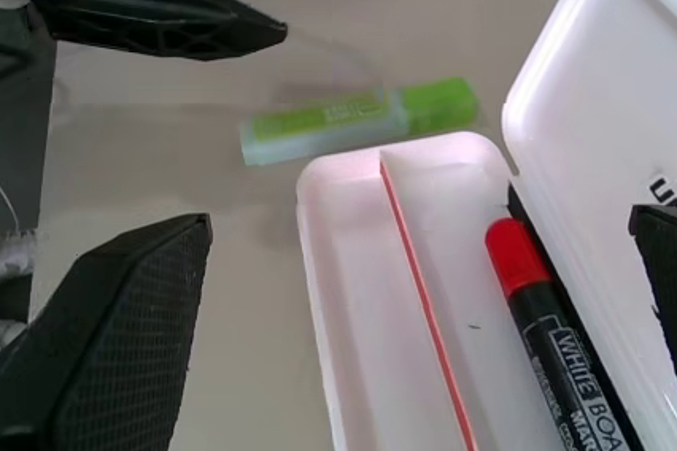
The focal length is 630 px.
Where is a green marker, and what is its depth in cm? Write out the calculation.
Pixel: (374, 116)
Edges: (242, 142), (474, 97)
Span in the image = √((474 − 242)² + (142 − 97)²) = 236 px
Real span ≈ 11.1 cm
Distance = focal length × real span / span in the image = 630 × 11.1 / 236 = 29.6 cm
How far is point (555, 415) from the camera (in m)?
0.191
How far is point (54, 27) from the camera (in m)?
0.209
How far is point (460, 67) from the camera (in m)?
0.330
